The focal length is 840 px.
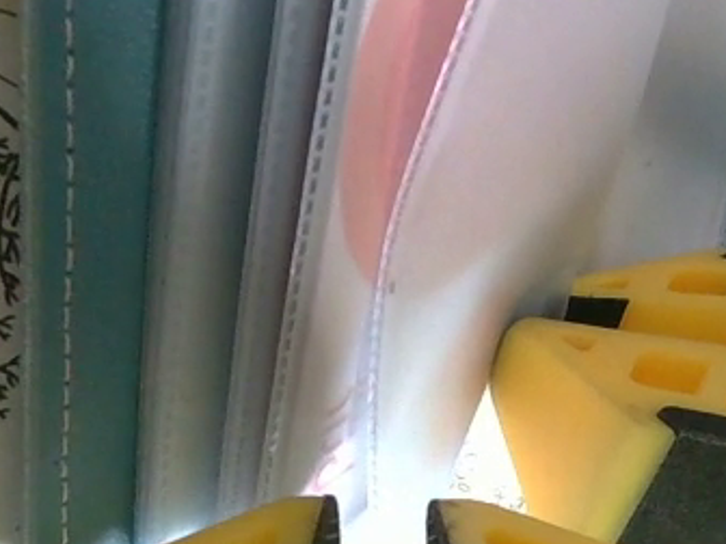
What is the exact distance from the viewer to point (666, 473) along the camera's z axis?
10.6 cm

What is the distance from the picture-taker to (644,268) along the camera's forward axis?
0.148 metres

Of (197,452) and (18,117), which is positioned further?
(197,452)

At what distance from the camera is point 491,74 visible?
0.105 meters

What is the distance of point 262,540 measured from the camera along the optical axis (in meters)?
0.081

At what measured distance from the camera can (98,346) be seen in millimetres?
90

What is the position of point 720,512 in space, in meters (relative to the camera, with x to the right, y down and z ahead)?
(0.044, 0.029, 0.104)

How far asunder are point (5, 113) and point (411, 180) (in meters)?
0.046

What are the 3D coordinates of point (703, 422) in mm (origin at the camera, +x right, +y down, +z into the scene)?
(42, 18, 104)

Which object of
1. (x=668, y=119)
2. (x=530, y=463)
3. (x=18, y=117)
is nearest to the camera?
(x=18, y=117)

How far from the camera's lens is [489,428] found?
0.161 m

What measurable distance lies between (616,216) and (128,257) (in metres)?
0.096

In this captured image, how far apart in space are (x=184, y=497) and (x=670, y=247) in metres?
0.116

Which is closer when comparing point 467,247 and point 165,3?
point 165,3

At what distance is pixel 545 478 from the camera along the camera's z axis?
12.6cm

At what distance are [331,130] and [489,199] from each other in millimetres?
35

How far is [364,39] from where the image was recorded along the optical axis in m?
0.087

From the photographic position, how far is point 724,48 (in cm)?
15.4

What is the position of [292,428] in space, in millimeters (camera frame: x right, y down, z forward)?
(-9, 19, 106)

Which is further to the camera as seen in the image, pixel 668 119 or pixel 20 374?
pixel 668 119

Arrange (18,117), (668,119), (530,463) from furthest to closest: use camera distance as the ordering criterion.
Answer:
1. (668,119)
2. (530,463)
3. (18,117)
